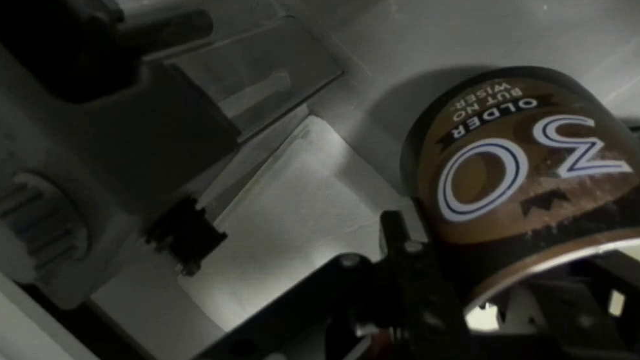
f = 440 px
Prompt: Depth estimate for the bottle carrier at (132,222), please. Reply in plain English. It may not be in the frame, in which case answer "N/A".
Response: N/A

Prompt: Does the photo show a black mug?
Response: yep

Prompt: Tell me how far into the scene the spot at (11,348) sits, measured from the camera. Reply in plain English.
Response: The spot at (11,348) lies at roughly 6 in from the camera.

